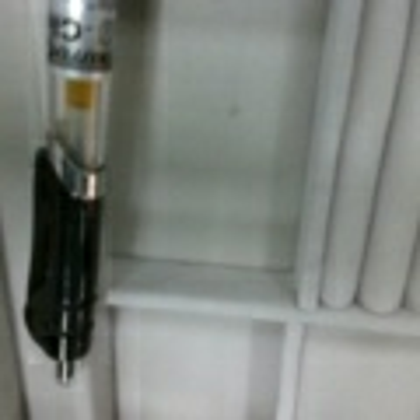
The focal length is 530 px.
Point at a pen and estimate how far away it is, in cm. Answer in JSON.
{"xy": [68, 201], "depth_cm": 10.8}
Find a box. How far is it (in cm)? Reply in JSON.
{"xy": [218, 292], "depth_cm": 13.1}
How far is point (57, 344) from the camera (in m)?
0.127
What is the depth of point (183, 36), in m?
0.119
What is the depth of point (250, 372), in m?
0.157
